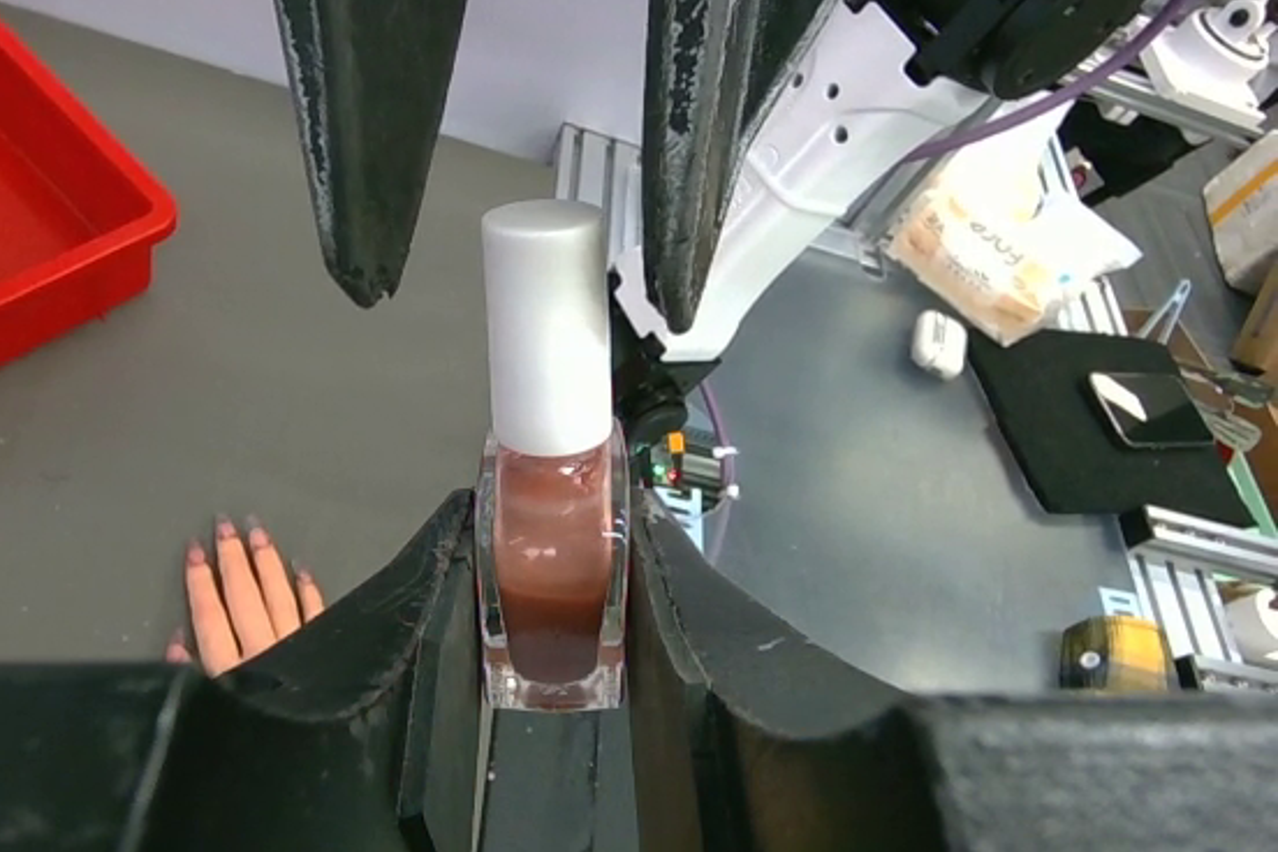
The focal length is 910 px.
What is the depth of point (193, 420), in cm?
55.1
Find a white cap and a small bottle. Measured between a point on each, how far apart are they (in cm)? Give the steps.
White cap: at (545, 244), depth ≈ 10.5 cm
Small bottle: at (554, 473), depth ≈ 11.8 cm
Offset across the image ≈ 2.8 cm
Depth offset = 11.8 − 10.5 = 1.3 cm
Total distance = √(offset across the image² + depth offset²) = √(2.8² + 1.3²) = 3.1 cm
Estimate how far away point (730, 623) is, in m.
0.091
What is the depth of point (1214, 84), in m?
1.161
